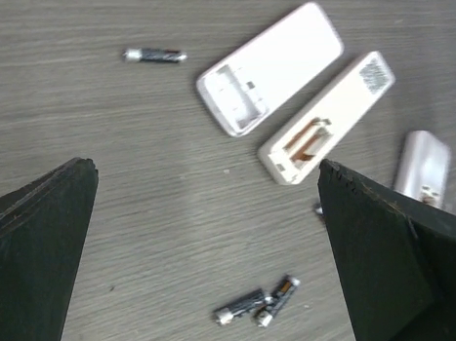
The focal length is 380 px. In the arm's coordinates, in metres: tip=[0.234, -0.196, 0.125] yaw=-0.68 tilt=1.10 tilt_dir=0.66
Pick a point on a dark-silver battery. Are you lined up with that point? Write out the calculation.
Dark-silver battery: pixel (250, 302)
Where the gripper would land if lowered straight down: (136, 180)
Gap right in the picture: about 0.081 m
Gap up in the picture: about -0.085 m
Picture right, in the arm's axes = (cos(yaw), sin(yaw)) = (cos(-0.68), sin(-0.68)) = (0.778, -0.629)
Picture up, in the arm's axes = (-sin(yaw), cos(yaw)) = (0.629, 0.778)
Move = gap right * picture right + gap up * picture up = 0.081 * (0.778, -0.629) + (-0.085) * (0.629, 0.778) = (0.010, -0.117) m
New position = tip + move = (0.234, -0.196) + (0.010, -0.117) = (0.244, -0.313) m
Distance to move = sqrt(0.010^2 + (-0.117)^2) = 0.117 m
Lined up (within 0.02 m)? 0.117 >= 0.02, so no
